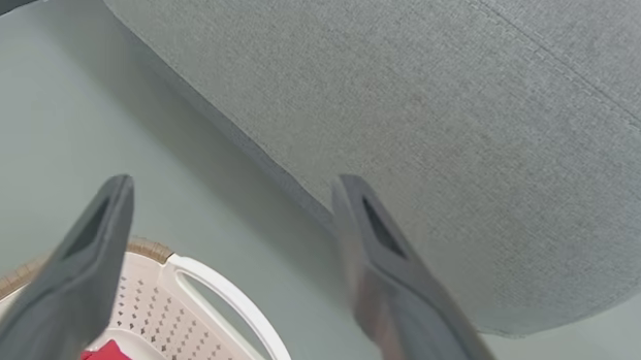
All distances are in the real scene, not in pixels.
Operator: Any idea how far pixel <326, 311> is from pixel <453, 120>?
Robot: 26.7 centimeters
Operator: Determine the distance from pixel <466, 239> to pixel <77, 105>.
Robot: 43.0 centimeters
Operator: which of pixel <326, 311> and pixel <453, 120> does the camera see from farther away
Robot: pixel <326, 311>
Operator: Please tell me the depth of pixel <466, 239> as seen from the camera.
Robot: 38.2 centimeters
Operator: What's nearer the camera in this picture, pixel <301, 323> or pixel <519, 162>?
Robot: pixel <519, 162>
Operator: Along the viewing direction, how far away is pixel <77, 105>?
Robot: 53.3 centimeters
